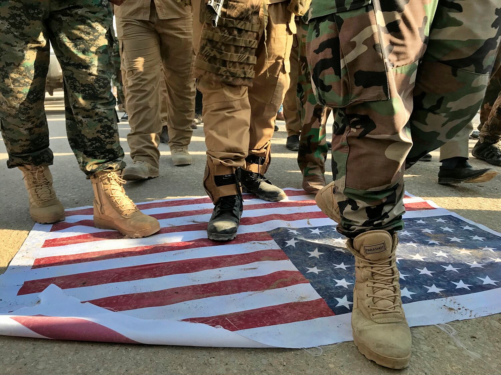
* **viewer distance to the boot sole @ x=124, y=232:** 173.6cm
